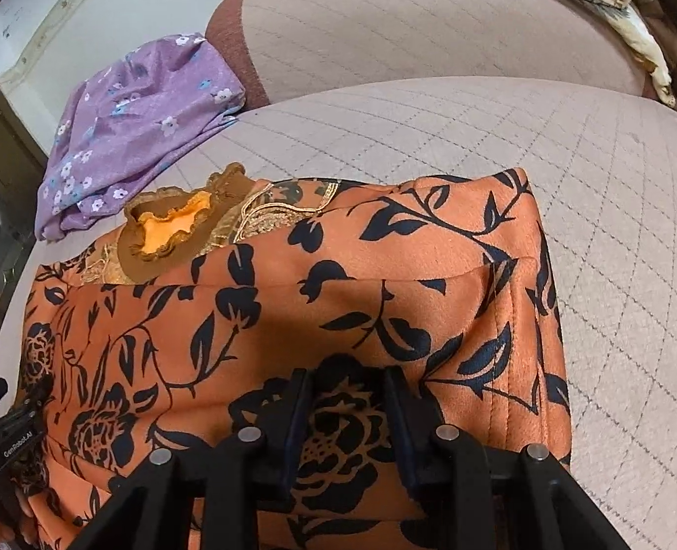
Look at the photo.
- Q: distance between the spot at (356, 100) and the orange garment located at (339, 270)?
A: 24.8 centimetres B: 109.2 centimetres C: 52.1 centimetres
- A: 24.8 centimetres
- Q: distance between the spot at (389, 434) and the purple garment located at (142, 117)?
A: 44.8 centimetres B: 24.6 centimetres
- A: 44.8 centimetres
- Q: distance between the spot at (133, 193) and the spot at (389, 153)?
A: 31.3 centimetres B: 16.2 centimetres
- A: 31.3 centimetres
- Q: distance between the spot at (511, 214) and the spot at (292, 227)?
A: 6.1 centimetres B: 20.8 centimetres C: 11.2 centimetres
- C: 11.2 centimetres
